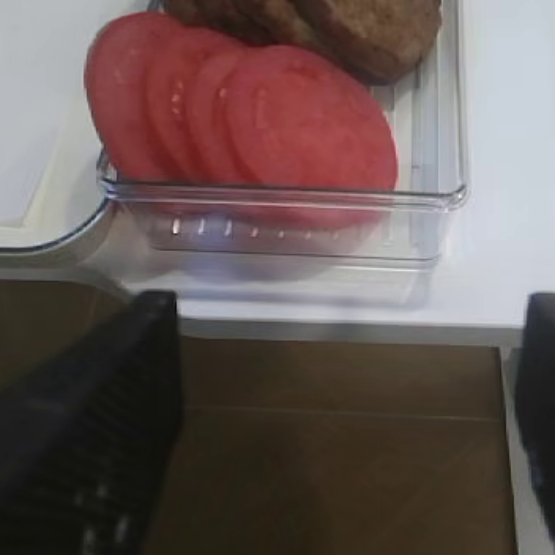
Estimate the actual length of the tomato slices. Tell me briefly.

124mm.

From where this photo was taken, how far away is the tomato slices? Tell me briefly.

Approximately 287mm.

